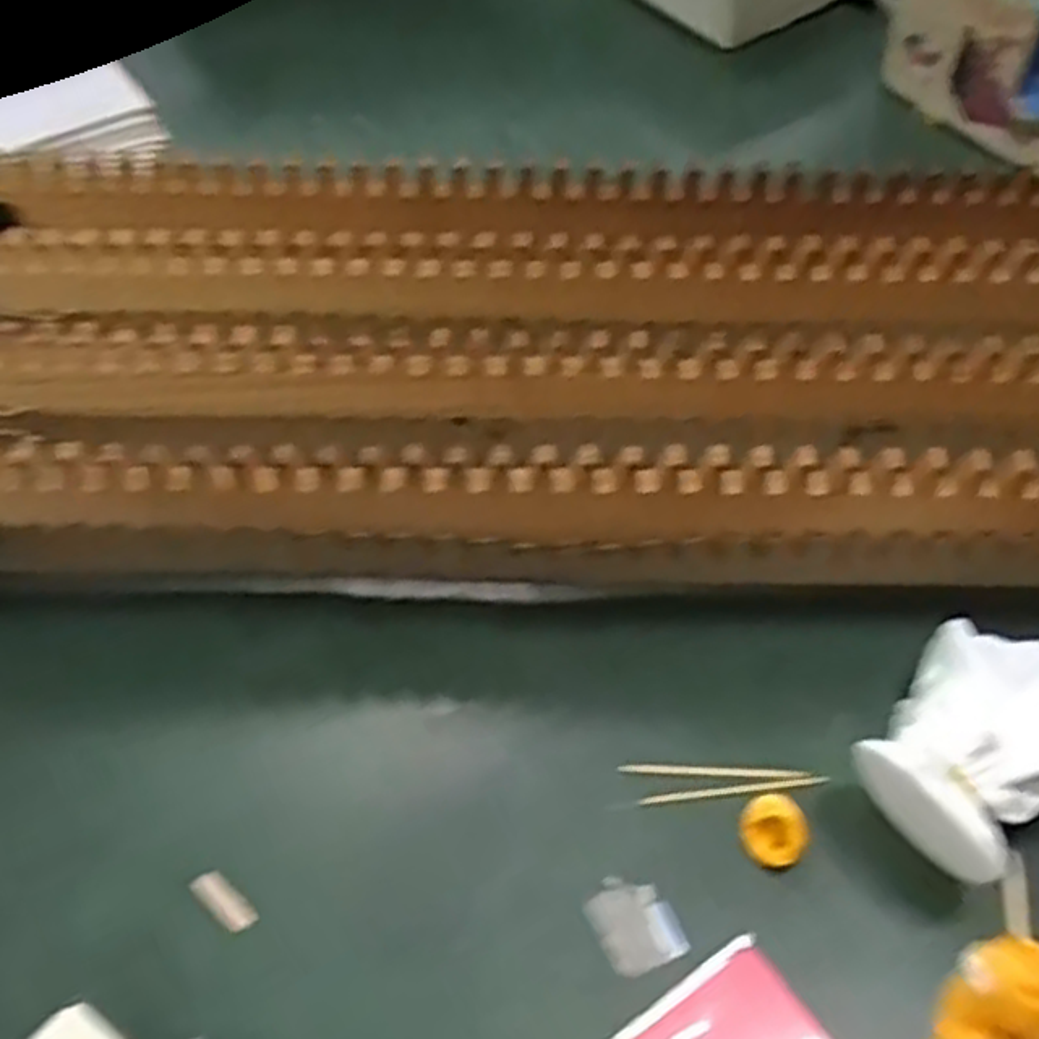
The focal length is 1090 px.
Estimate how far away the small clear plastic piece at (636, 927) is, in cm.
33.8
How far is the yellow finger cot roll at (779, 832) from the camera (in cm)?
34.9
